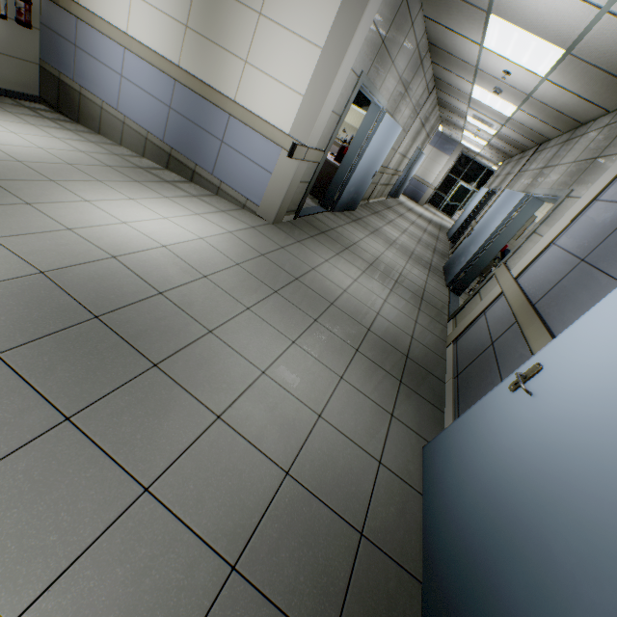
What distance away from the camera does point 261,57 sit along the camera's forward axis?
3838 millimetres

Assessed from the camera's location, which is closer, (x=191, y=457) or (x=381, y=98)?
(x=191, y=457)

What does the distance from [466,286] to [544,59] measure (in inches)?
135

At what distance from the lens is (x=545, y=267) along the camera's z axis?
299cm

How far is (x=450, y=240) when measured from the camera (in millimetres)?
11305

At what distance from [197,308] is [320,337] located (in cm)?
112

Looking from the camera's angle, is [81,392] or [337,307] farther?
[337,307]

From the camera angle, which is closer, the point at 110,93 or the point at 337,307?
the point at 337,307

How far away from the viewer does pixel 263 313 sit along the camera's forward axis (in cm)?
276

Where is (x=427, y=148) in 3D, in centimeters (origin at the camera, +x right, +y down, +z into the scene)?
(611, -819, 1584)

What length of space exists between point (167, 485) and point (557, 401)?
1876mm

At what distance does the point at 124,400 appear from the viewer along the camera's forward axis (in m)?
1.62

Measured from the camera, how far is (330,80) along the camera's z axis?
11.8 ft

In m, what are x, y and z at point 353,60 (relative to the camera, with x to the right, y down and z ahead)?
(0.53, -2.94, 3.65)

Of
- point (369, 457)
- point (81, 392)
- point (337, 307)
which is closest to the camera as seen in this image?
point (81, 392)

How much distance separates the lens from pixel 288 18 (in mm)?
3580

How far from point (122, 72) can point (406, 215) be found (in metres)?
9.45

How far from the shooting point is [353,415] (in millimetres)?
2307

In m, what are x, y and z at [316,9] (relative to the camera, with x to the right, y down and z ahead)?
(0.09, -3.34, 3.44)

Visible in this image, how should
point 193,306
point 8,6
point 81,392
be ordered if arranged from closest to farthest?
point 81,392 → point 193,306 → point 8,6

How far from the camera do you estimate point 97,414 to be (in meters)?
1.51

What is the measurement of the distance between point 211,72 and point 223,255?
282cm

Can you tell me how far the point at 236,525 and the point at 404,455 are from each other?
1308 mm
